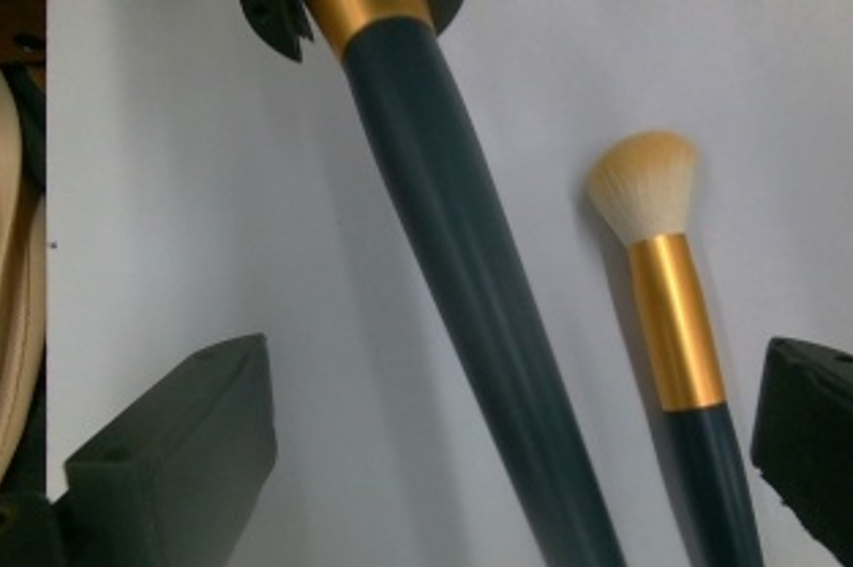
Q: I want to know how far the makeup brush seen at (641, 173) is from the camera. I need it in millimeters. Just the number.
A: 154
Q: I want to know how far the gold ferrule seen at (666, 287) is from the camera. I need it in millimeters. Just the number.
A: 156
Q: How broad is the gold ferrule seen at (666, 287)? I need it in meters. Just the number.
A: 0.017
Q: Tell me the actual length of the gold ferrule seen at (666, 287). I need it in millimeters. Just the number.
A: 45
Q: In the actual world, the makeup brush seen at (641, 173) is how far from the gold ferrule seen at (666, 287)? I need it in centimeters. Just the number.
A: 3.1
